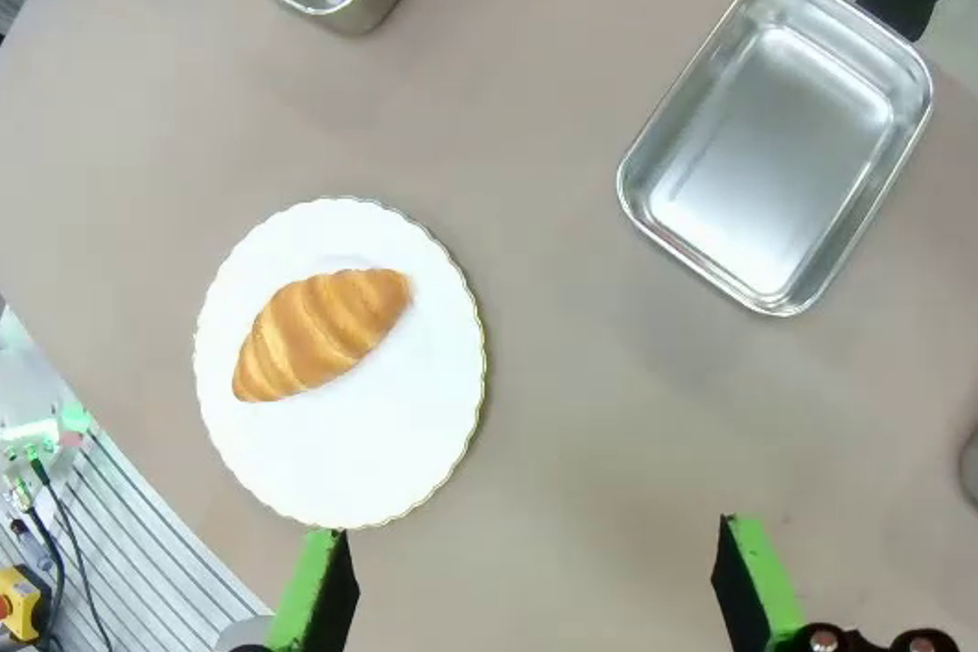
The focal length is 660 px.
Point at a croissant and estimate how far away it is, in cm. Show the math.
Pixel: (317, 328)
Edge pixels: (302, 279), (334, 376)
Size in the image = √((334 - 302)² + (376 - 279)²) = 102 px
Physical size ≈ 6.5 cm
Distance = focal length · physical size / size in the image = 660 · 6.5 / 102 = 42.1 cm
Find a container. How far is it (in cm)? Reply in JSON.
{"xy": [759, 172], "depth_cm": 37.3}
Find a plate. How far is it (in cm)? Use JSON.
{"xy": [345, 454], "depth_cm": 42.3}
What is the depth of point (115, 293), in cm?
48.4
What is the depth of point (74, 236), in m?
0.496
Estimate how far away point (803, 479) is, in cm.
37.1
